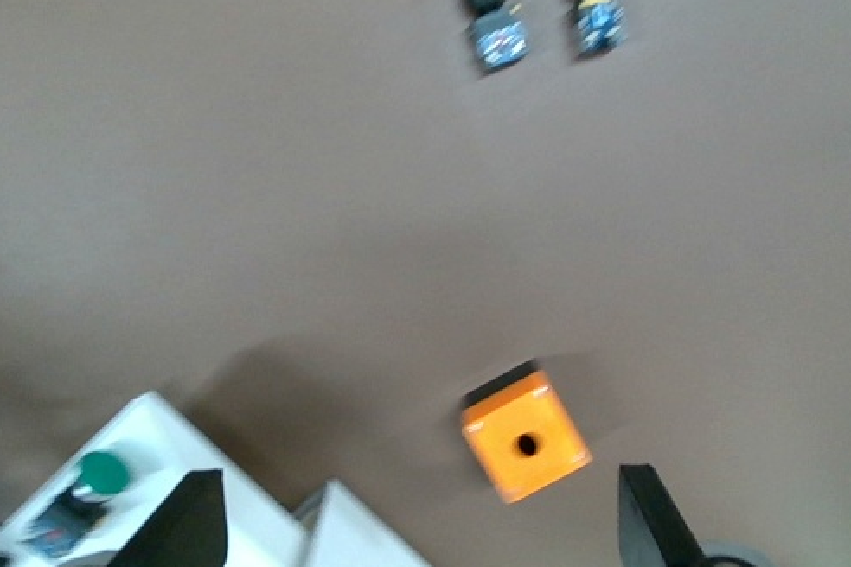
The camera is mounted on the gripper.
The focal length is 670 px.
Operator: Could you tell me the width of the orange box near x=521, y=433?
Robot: 0.079 m
